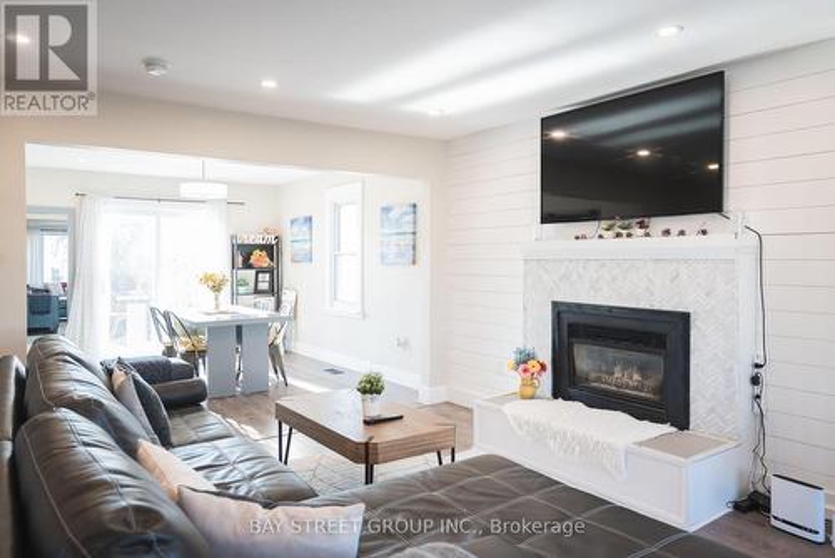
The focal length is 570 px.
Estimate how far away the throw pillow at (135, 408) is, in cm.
257.8
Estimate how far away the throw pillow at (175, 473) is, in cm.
153.5
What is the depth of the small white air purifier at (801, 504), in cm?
283.4
